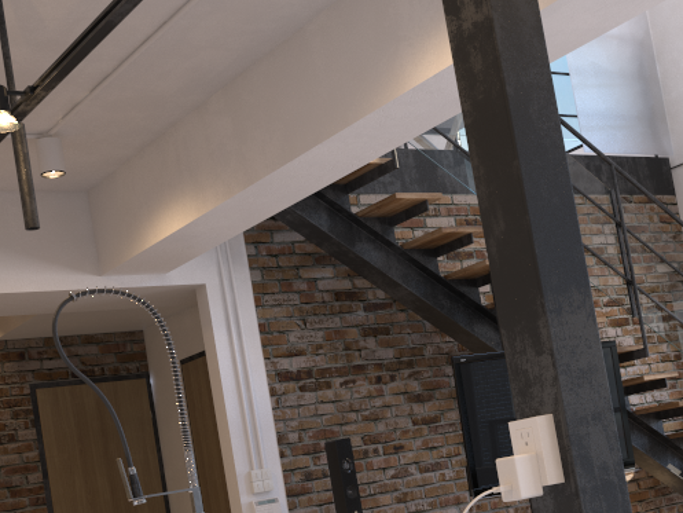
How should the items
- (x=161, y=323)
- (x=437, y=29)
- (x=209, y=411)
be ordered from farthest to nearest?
(x=209, y=411)
(x=437, y=29)
(x=161, y=323)

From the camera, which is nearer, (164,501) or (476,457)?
(476,457)

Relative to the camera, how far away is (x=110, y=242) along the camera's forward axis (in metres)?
6.27

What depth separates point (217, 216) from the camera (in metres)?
5.51

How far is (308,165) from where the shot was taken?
4908 millimetres

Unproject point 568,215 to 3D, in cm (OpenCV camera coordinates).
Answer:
(32, -6, 173)

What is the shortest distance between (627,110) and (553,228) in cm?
737

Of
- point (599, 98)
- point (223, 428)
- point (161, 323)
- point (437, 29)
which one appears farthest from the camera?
point (599, 98)

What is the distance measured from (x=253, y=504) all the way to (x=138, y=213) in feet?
5.47

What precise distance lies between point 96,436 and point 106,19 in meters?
5.41

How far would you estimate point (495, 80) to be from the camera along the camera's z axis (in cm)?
173

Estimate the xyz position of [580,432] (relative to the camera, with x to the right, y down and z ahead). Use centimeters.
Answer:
(33, 24, 164)

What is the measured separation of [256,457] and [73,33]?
2.86 m

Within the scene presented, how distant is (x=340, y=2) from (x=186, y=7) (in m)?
0.55

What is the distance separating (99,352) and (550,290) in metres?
6.77

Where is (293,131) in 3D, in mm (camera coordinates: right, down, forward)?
(-179, -474, 4782)

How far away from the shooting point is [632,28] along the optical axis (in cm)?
903

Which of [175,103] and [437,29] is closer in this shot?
[437,29]

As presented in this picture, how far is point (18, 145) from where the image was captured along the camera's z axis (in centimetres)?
355

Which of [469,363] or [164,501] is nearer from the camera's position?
[469,363]

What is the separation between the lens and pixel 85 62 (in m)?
4.74

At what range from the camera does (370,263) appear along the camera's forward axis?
665cm

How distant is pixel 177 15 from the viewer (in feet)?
14.4
